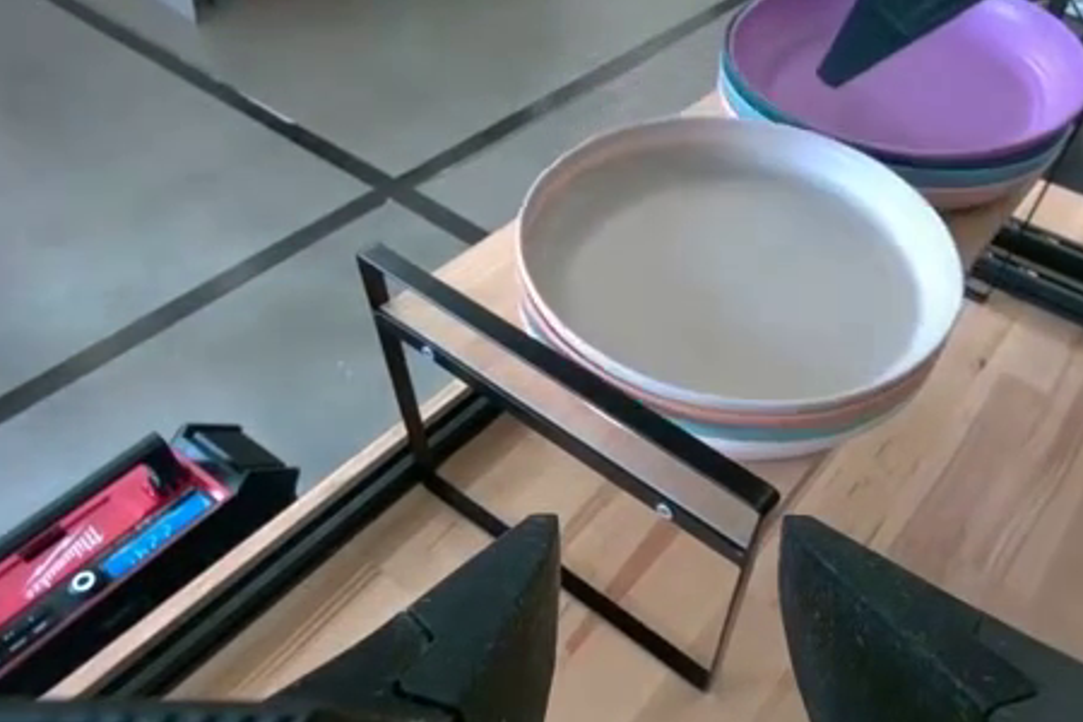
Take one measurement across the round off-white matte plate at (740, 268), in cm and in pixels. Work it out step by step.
True span ≈ 18.3 cm
Edge pixels: (521, 264), (959, 264)
Span in pixels = 959 - 521 = 438 px
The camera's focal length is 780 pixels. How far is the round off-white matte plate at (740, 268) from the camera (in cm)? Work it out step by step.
Distance = focal length * true span / span in pixels = 780 * 18.3 / 438 = 32.6 cm
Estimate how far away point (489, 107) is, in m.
2.514
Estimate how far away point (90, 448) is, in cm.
155.8
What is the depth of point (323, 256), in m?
1.988
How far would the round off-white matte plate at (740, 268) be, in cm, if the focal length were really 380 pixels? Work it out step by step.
Distance = focal length * true span / span in pixels = 380 * 18.3 / 438 = 15.9 cm
